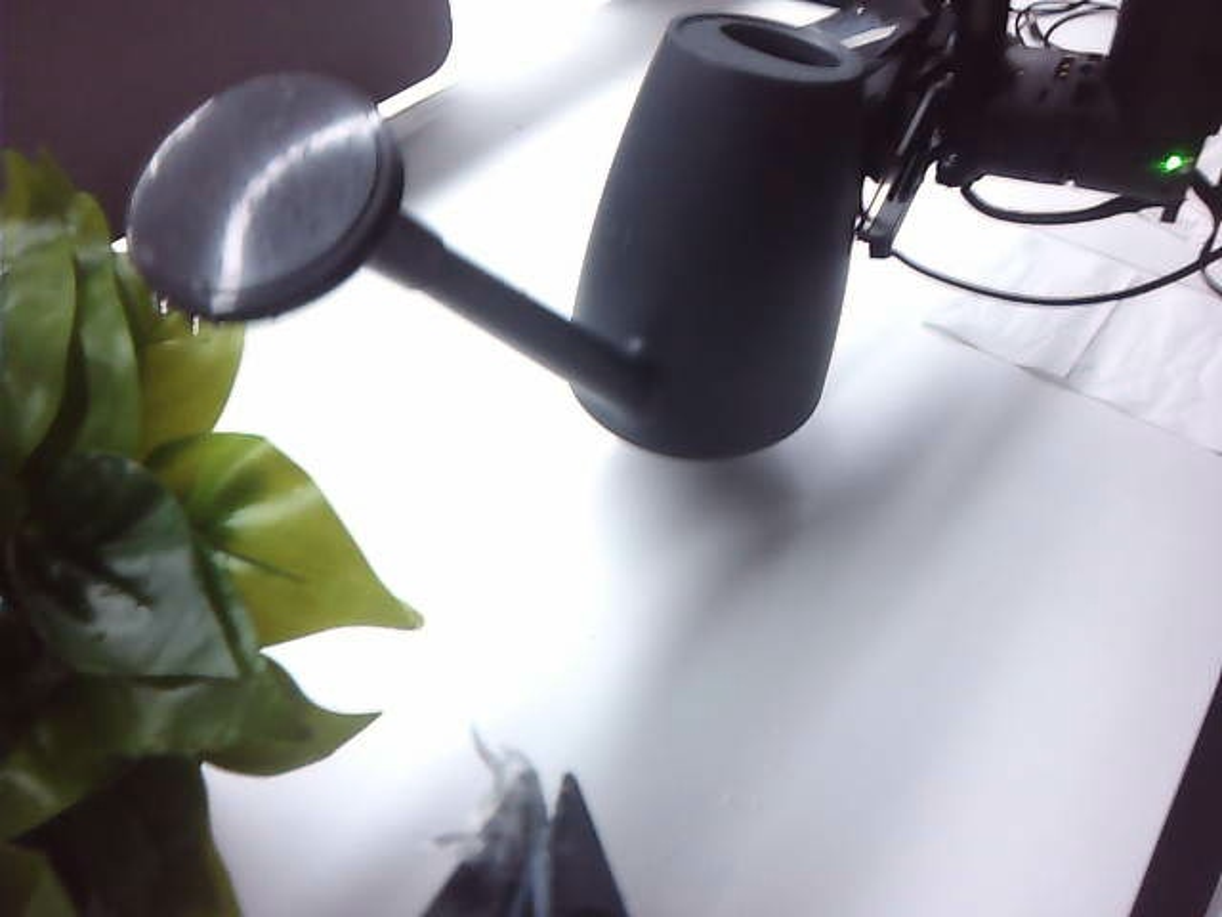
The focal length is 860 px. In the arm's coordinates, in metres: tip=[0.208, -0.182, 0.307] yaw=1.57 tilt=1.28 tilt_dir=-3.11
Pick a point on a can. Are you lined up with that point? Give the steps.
Can: pixel (734, 230)
Going straight down, the gripper lands: below the image
Gap right in the image ~ 0.041 m
Gap up in the image ~ 0.271 m
Image right, in the arm's axes = (cos(yaw), sin(yaw)) = (cos(1.57), sin(1.57)) = (0.001, 1.000)
Image up, in the arm's axes = (-sin(yaw), cos(yaw)) = (-1.000, 0.001)
Move = gap right * image right + gap up * image up = 0.041 * (0.001, 1.000) + 0.271 * (-1.000, 0.001) = (-0.271, 0.041) m
New position = tip + move = (0.208, -0.182) + (-0.271, 0.041) = (-0.063, -0.141) m
Distance to move = sqrt((-0.271)**2 + 0.041**2) = 0.274 m
Lined up (within 0.02 m)? 0.274 >= 0.02, so no
